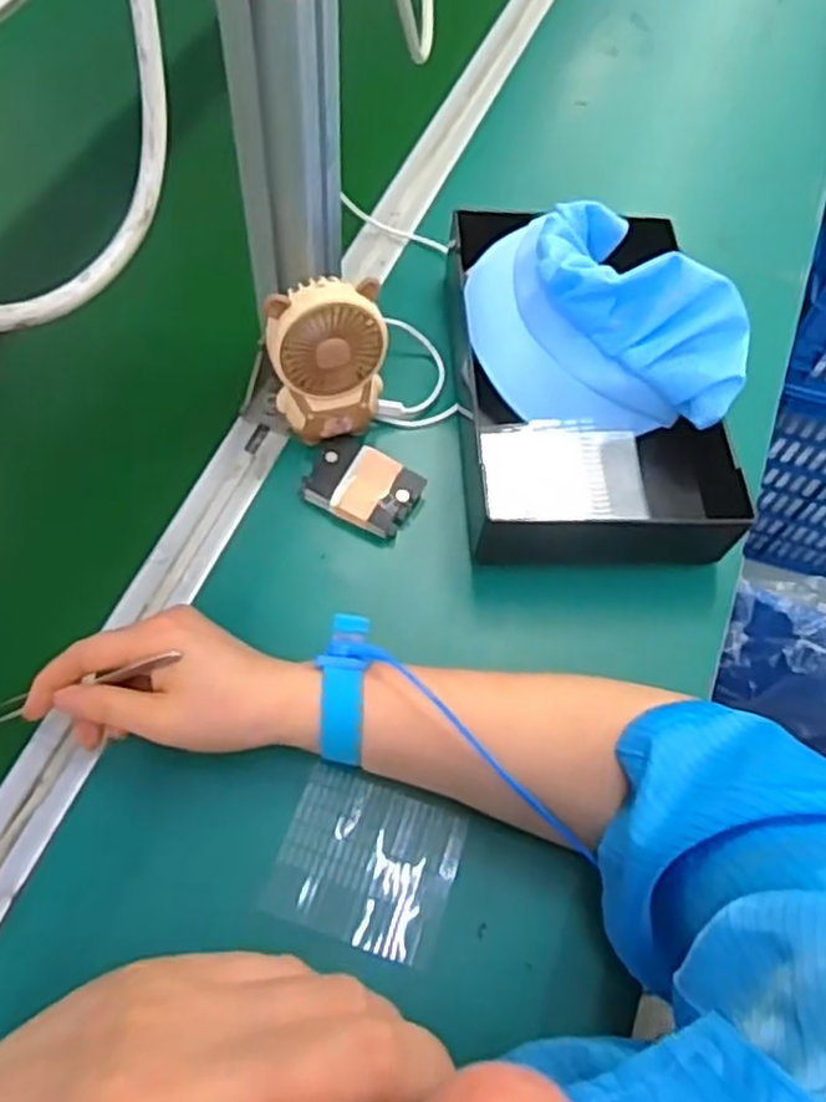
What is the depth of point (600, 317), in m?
0.51
